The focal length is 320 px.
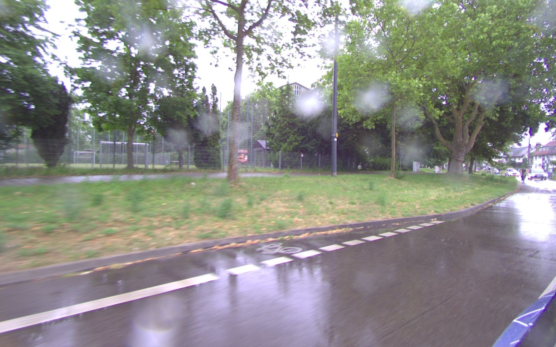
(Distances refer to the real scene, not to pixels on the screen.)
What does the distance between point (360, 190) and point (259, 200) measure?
5906 mm

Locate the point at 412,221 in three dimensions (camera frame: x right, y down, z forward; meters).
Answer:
(3.86, 1.31, 9.35)

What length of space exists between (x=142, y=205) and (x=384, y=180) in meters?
14.2

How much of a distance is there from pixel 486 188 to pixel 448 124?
13.6 m

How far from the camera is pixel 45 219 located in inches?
225

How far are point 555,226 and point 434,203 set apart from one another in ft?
11.7

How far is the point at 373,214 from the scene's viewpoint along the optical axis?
9202 mm

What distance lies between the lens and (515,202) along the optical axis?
570 inches

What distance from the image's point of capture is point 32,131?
14962mm

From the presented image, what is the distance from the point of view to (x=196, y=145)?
20.5 metres

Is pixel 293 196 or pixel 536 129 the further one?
pixel 536 129

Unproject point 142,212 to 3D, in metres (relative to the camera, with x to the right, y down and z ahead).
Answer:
(-2.91, 0.81, 6.81)

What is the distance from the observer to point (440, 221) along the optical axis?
9.38m

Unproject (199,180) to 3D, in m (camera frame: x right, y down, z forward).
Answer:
(-2.87, 0.24, 11.56)

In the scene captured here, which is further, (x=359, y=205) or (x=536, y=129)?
(x=536, y=129)

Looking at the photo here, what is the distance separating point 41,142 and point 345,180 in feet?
49.1

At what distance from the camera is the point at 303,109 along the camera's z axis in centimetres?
2679

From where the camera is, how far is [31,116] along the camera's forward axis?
44.7 feet

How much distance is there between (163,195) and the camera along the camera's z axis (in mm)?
8725

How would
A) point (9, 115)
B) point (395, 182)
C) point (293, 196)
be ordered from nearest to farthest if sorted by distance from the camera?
1. point (293, 196)
2. point (9, 115)
3. point (395, 182)

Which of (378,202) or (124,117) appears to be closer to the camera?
(378,202)

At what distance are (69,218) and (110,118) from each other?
12.6 meters

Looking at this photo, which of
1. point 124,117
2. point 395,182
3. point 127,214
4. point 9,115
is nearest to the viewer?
point 127,214
